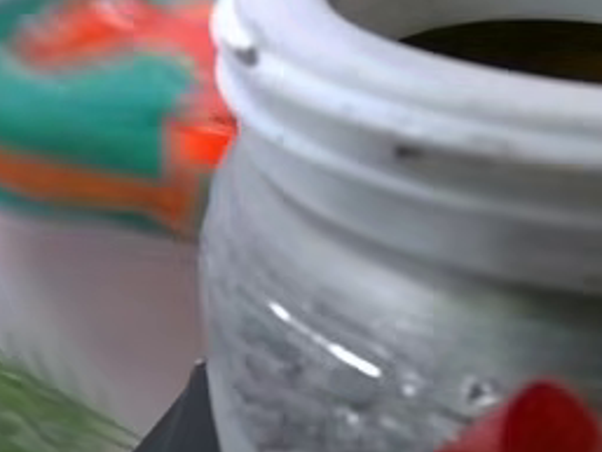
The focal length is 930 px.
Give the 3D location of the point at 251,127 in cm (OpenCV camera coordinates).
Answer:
(-0.3, -0.6, 5.8)

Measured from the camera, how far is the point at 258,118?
0.058 m

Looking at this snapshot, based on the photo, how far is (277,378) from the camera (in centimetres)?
5.7

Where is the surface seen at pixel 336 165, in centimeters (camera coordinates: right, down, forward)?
(0.2, -0.4, 5.5)

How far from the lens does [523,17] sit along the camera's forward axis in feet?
0.231

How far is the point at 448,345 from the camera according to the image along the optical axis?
0.053 metres

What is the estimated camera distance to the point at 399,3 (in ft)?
0.220

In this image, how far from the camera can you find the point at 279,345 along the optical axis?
58 mm

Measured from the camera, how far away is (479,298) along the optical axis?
53mm

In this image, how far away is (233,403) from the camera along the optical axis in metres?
0.060

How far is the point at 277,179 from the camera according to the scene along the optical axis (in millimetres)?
58
